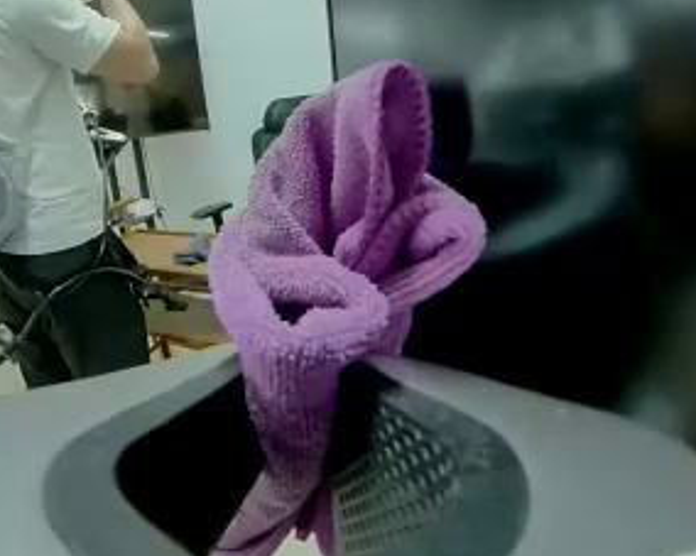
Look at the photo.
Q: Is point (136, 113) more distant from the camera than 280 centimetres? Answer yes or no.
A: no
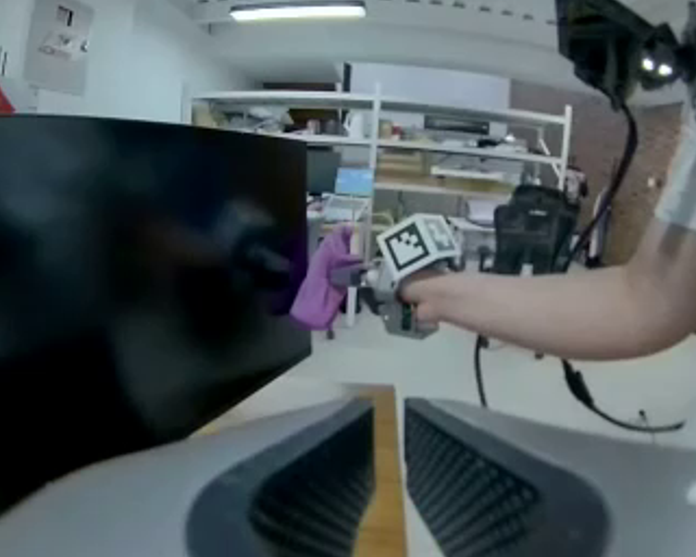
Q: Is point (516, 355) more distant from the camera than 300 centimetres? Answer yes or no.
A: no
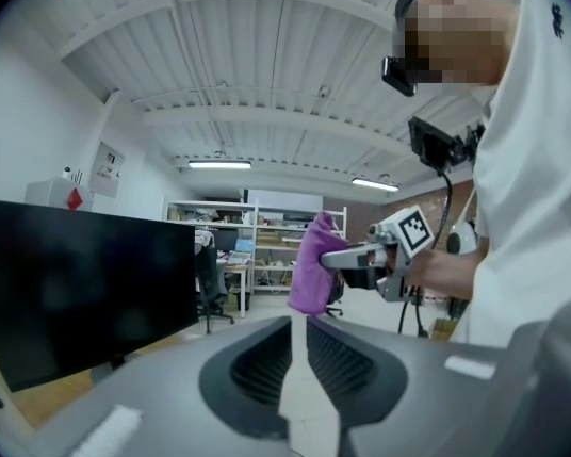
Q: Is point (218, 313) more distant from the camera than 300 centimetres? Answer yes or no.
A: no
